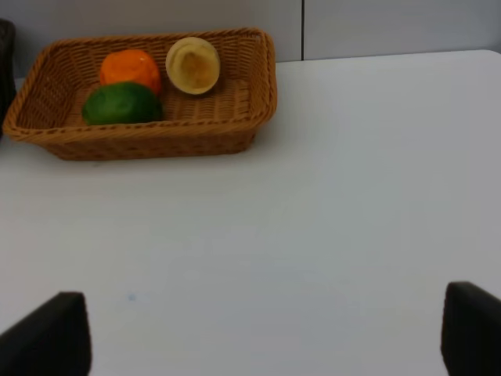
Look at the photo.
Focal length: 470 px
Which is closer to the camera if you compare the fruit at (x=192, y=62) and the tan basket at (x=220, y=121)? Reply in plain English.

Of the fruit at (x=192, y=62) and the tan basket at (x=220, y=121), nearest the camera position is the tan basket.

Ignore everything else; how wide is the fruit at (x=192, y=62)? Reply in plain English.

The physical width of the fruit at (x=192, y=62) comes out to 2.5 in.

